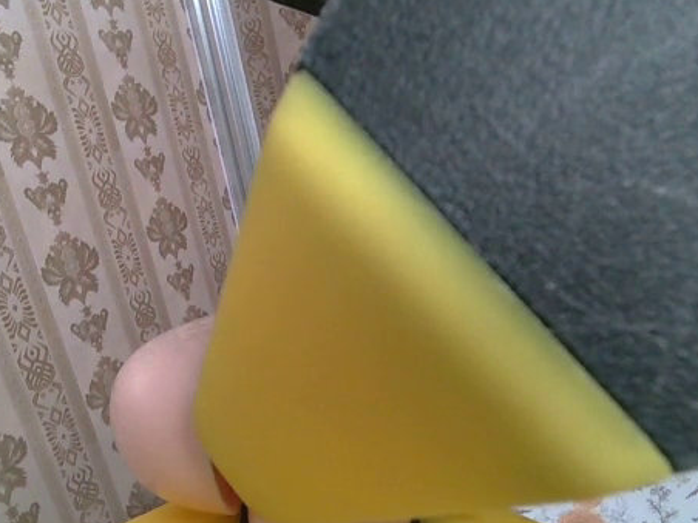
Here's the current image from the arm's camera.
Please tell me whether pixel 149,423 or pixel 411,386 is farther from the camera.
pixel 149,423
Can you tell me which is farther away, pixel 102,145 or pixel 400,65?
pixel 102,145
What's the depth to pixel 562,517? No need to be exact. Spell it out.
fifty-five centimetres
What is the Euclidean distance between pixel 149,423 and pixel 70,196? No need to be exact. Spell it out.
fifty-eight centimetres
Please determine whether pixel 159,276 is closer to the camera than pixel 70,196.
no
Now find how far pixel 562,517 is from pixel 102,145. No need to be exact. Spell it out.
fifty-eight centimetres
